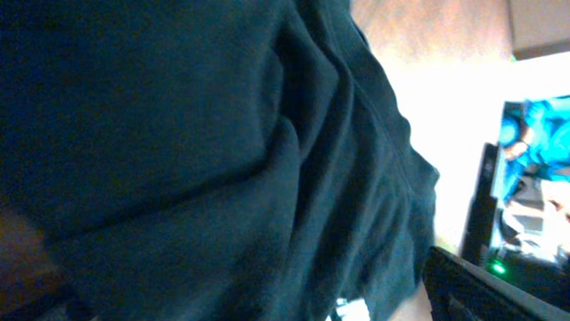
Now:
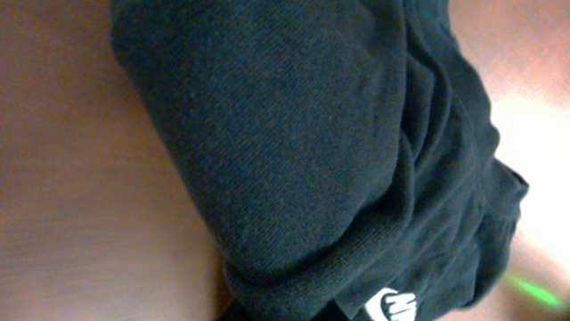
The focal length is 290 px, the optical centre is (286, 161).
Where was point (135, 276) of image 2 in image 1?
out of view
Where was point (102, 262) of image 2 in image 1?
out of view
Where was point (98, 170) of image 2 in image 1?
out of view
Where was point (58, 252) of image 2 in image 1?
out of view
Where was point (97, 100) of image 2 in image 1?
out of view
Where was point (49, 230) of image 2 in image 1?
out of view
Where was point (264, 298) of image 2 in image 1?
on the gripper
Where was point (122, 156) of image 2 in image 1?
out of view
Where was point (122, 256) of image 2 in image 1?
out of view
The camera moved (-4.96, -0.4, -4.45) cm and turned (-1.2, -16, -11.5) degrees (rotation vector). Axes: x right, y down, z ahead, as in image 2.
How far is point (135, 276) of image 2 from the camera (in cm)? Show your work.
In image 1: out of view, so can't triangulate
Depth by eye ≈ 11.5 cm
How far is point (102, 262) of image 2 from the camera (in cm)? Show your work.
In image 1: out of view, so can't triangulate
Depth by eye ≈ 10.9 cm
